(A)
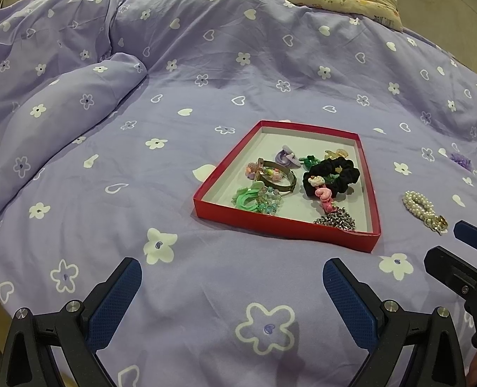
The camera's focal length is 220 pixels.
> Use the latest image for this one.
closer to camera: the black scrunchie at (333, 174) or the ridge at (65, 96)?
the black scrunchie
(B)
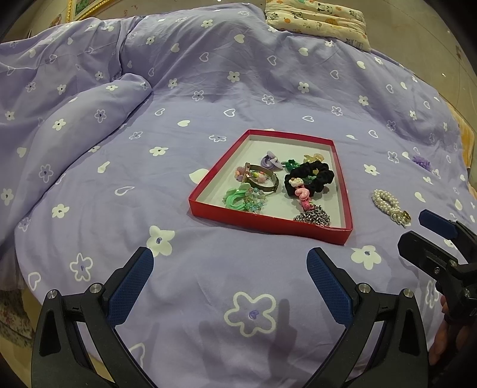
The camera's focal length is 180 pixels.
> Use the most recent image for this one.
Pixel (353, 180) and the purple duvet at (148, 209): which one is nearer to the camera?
the purple duvet at (148, 209)
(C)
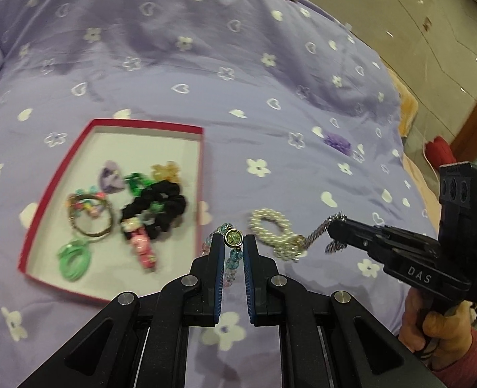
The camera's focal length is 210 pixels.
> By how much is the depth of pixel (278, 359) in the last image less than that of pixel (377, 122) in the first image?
31.2 cm
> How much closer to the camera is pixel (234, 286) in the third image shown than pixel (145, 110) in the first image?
31.0 cm
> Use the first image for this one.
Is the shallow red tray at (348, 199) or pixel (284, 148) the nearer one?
the shallow red tray at (348, 199)
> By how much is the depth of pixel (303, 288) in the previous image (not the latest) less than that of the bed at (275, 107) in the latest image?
37.5 cm
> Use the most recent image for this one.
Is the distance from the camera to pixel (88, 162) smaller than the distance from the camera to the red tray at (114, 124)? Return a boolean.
true
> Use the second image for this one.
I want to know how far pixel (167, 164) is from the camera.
about 35.2 cm
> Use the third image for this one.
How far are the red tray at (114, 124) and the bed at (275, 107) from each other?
about 39.5 cm
